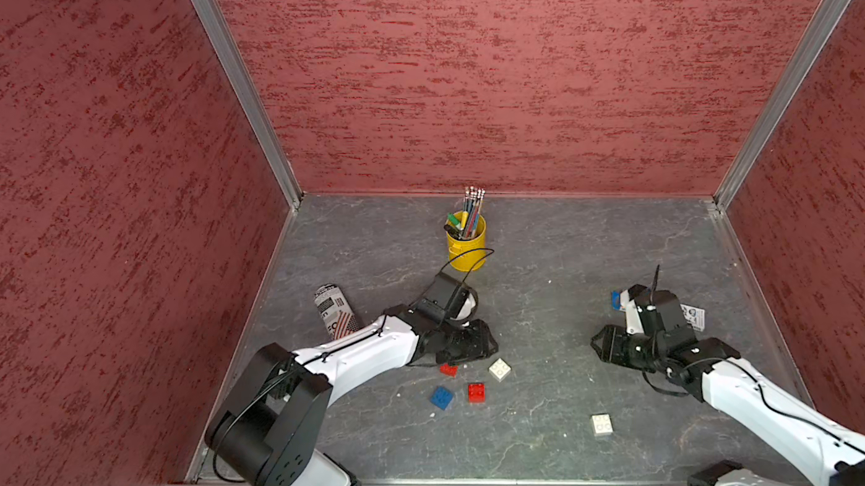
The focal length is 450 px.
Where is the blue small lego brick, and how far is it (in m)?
(441, 397), 0.873 m
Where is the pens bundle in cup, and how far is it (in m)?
(463, 225), 1.018 m
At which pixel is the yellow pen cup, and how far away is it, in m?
(467, 256), 1.021 m
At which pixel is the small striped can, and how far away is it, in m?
(337, 314), 0.962 m
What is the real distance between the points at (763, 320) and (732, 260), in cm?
17.4
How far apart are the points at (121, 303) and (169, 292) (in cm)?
10.0
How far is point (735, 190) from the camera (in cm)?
122.3
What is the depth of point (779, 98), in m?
1.007
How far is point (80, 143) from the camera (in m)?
0.610
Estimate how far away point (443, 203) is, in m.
1.231
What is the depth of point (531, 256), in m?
1.115
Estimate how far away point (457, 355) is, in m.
0.787
